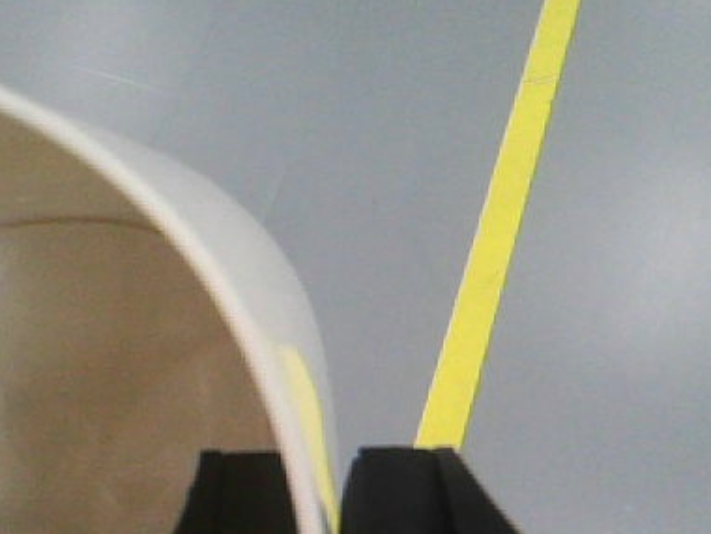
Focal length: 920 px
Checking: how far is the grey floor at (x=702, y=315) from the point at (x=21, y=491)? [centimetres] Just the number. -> 119.7
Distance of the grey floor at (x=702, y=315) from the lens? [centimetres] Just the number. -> 126.4
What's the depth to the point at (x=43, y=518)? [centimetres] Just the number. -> 19.2
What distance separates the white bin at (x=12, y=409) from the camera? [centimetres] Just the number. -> 19.3
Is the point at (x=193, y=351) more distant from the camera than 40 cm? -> No.
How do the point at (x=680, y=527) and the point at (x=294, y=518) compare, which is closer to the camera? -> point at (x=294, y=518)
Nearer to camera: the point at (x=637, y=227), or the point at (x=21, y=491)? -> point at (x=21, y=491)
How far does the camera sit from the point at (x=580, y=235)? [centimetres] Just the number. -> 130.3
